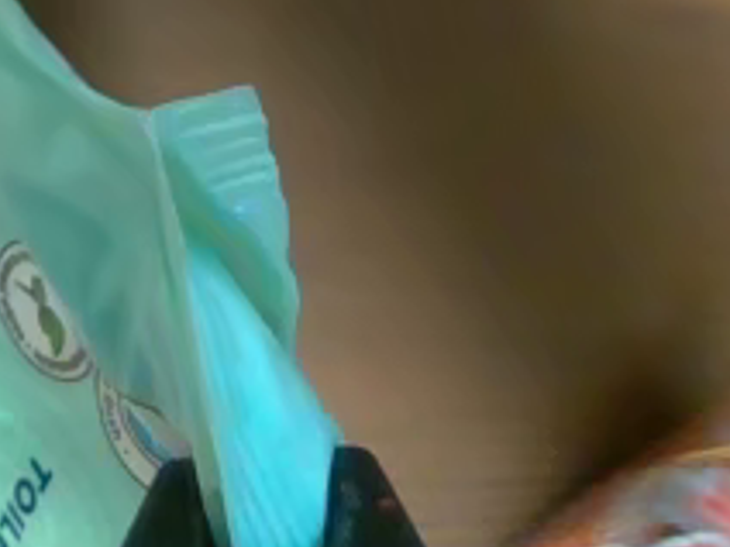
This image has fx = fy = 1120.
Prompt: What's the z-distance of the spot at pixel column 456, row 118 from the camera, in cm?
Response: About 25.5 cm

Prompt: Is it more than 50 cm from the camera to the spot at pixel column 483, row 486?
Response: No

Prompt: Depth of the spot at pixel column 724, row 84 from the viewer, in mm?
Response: About 305 mm

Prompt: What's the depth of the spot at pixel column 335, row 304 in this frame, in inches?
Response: About 9.5 in

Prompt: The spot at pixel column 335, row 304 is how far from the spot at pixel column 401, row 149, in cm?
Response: About 3.7 cm

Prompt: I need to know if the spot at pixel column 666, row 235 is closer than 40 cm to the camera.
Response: Yes

